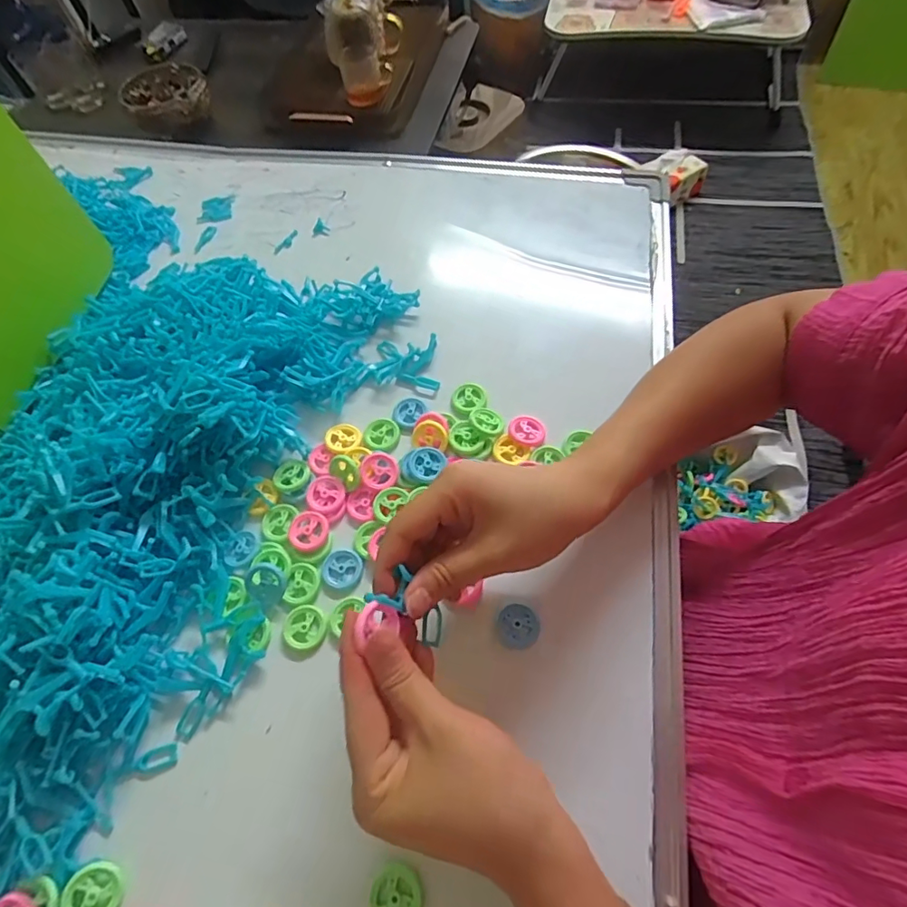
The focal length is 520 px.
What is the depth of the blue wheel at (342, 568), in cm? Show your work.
Opposite edges: (341, 548), (341, 593)
True size ~ 3.2 cm
Size in pixels = 593 - 548 = 45 px
Distance from the camera = focal length * true size / size in pixels = 520 * 3.2 / 45 = 37.0 cm
